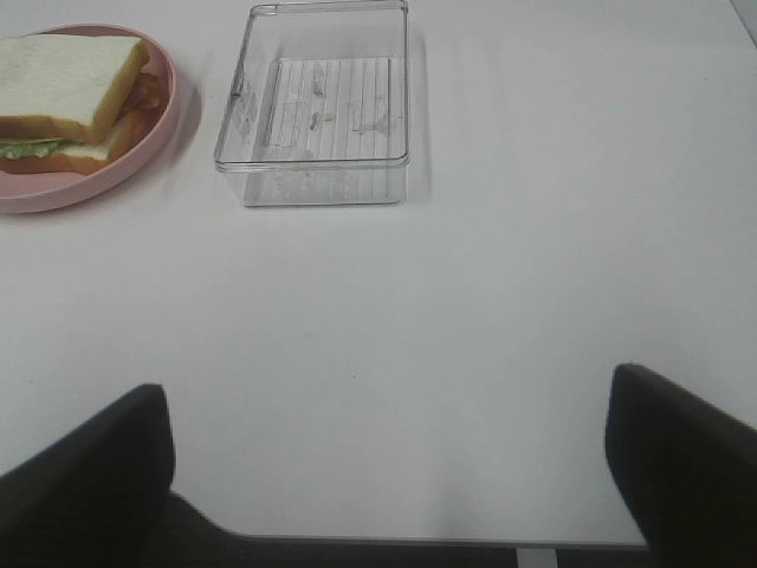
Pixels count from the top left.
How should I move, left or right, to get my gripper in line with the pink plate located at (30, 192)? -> left
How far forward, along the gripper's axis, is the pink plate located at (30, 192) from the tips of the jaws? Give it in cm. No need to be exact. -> 34 centimeters
